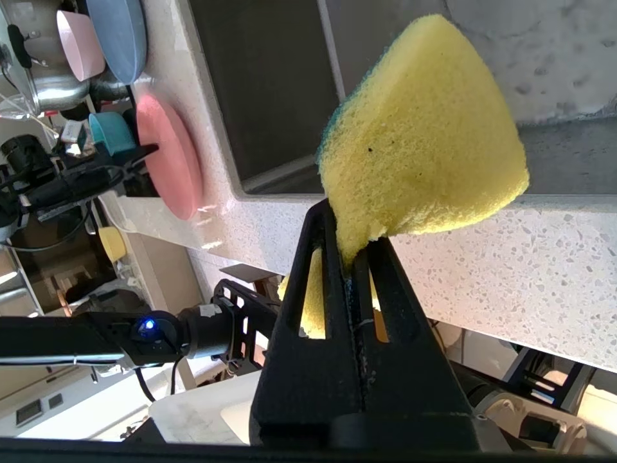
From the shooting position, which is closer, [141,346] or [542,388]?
[141,346]

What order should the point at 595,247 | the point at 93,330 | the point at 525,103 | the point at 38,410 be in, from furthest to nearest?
the point at 38,410 → the point at 93,330 → the point at 525,103 → the point at 595,247

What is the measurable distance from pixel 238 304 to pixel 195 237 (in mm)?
146

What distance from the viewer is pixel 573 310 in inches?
9.71

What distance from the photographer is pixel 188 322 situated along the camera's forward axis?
0.68 meters

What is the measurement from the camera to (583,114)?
15.67 inches

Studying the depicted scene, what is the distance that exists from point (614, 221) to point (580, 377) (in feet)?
2.44

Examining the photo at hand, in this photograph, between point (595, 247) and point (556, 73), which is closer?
point (595, 247)

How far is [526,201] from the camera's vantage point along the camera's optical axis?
9.91 inches

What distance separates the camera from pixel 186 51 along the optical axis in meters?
0.53

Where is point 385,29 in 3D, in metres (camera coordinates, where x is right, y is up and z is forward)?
(0.102, 0.269, 0.552)

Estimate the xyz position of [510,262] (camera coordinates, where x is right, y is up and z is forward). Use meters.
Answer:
(0.130, -0.020, 0.269)

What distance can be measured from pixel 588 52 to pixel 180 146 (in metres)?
0.50

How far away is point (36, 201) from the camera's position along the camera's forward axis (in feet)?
2.04

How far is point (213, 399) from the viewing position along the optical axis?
0.40 meters

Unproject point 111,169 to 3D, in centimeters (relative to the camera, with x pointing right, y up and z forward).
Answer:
(-31.9, 10.0, 66.1)

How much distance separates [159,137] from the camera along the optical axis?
2.175 ft

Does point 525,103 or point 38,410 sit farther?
point 38,410

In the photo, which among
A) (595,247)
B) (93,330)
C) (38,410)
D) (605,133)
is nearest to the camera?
(595,247)

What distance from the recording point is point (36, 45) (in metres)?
0.80

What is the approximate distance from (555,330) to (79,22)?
87.7 centimetres

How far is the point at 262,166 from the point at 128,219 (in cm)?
75.2

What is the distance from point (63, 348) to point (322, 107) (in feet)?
1.67
